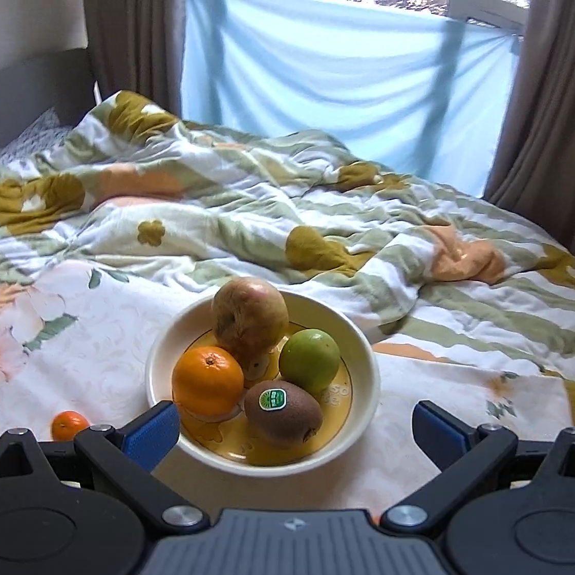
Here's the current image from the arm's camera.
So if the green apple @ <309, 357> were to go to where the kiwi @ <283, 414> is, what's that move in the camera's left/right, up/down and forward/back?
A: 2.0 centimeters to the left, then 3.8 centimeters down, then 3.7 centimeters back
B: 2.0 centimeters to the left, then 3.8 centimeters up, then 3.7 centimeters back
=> A
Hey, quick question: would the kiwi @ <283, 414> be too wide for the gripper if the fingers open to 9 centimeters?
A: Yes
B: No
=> B
